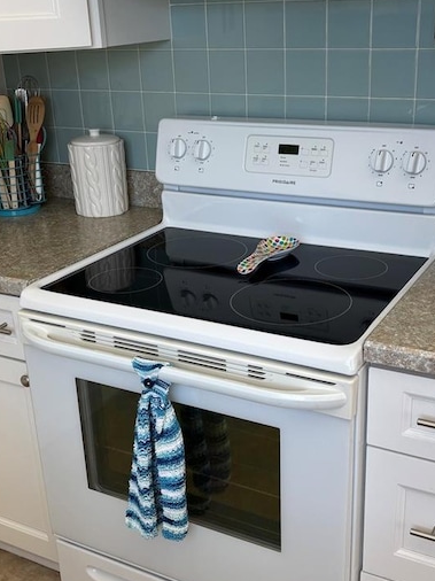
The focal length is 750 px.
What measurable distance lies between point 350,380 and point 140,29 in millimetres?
1085

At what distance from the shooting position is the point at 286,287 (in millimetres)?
1594

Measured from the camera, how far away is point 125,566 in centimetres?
173

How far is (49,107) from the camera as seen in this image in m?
2.26

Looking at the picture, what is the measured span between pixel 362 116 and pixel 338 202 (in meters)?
0.22

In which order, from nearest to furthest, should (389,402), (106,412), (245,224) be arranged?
1. (389,402)
2. (106,412)
3. (245,224)

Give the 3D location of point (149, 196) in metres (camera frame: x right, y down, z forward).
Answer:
(-0.19, -0.27, 2.17)

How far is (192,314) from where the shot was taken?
1469 mm

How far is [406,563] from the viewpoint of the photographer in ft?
4.63

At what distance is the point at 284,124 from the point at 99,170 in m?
0.53

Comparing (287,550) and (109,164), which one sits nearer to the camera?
(287,550)

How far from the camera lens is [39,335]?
5.17 feet

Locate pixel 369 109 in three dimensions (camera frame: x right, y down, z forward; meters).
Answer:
(0.36, -0.43, 1.80)

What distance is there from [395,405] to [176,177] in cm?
92

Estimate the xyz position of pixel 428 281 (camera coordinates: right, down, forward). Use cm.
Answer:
(43, -2, 153)

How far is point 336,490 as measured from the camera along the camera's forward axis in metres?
1.35

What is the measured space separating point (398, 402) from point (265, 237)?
0.71 m

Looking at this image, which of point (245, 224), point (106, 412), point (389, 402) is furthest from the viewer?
point (245, 224)

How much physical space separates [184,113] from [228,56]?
0.21m

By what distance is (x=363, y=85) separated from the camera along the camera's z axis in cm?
178

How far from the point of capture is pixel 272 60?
1880 mm

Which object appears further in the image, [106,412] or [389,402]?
[106,412]
